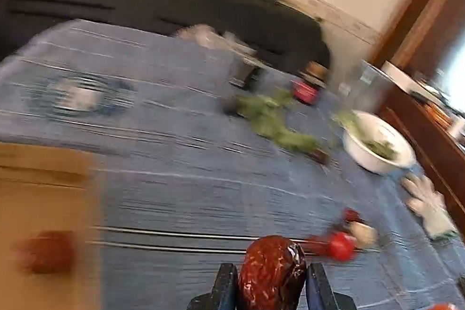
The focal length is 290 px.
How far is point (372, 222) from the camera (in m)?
0.390
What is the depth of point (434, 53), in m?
1.074
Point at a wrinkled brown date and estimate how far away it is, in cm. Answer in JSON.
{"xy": [272, 271], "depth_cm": 11.2}
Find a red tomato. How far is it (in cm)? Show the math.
Location: (340, 244)
Edges: (341, 232), (341, 261)
Apparent size = 261 - 232 = 29 px
True size: about 3.2 cm
Distance from the camera = focal length * true size / apparent size = 290 * 3.2 / 29 = 32.0 cm
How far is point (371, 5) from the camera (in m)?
1.342
